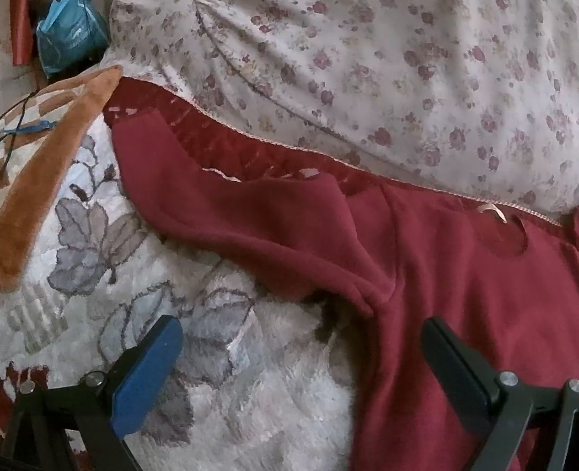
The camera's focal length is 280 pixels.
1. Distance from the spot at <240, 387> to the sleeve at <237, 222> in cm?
About 13.3 centimeters
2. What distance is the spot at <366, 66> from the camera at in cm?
About 33.7 centimeters
